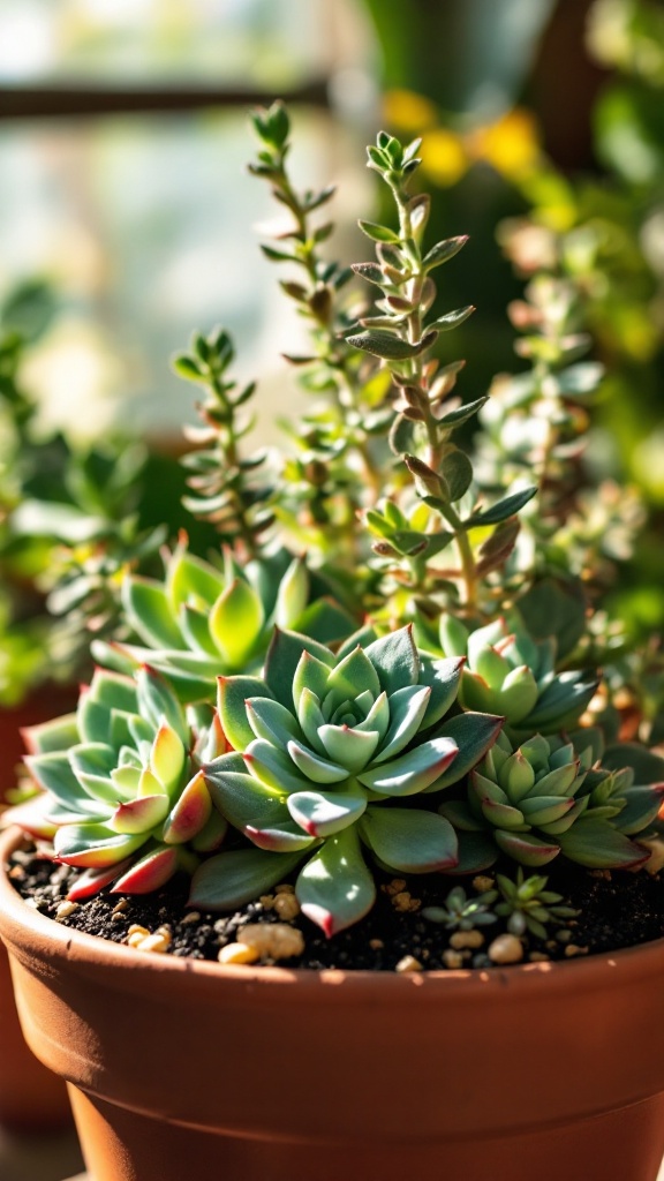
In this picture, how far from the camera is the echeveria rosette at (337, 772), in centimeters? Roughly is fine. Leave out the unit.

55

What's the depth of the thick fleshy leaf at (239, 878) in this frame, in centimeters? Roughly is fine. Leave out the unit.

56

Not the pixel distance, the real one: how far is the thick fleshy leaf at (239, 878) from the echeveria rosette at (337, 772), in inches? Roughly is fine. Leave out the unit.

2

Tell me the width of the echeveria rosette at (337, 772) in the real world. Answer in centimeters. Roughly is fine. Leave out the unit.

10

